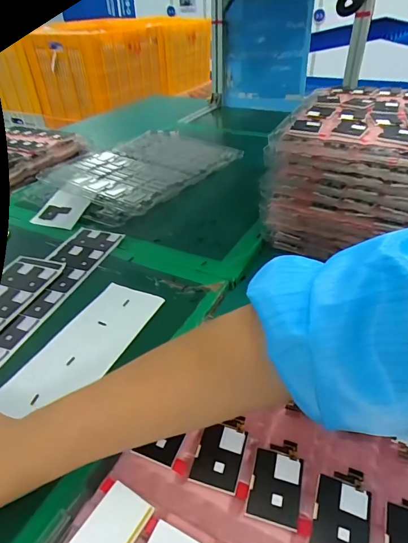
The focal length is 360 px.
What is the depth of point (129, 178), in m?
0.718
